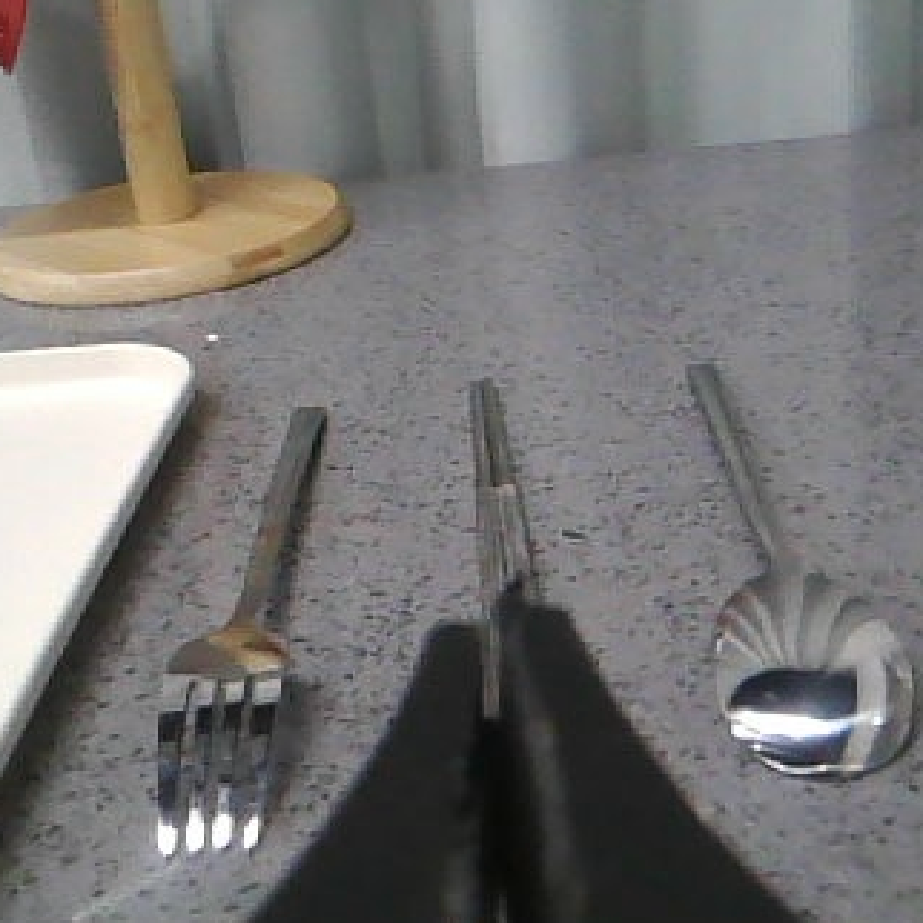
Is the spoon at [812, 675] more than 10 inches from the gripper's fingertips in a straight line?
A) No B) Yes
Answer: A
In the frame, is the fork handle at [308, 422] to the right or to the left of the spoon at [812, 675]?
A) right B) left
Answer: B
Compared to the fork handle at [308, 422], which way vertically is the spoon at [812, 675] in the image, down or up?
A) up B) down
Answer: B
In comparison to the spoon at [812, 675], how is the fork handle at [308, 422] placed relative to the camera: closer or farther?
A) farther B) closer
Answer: A
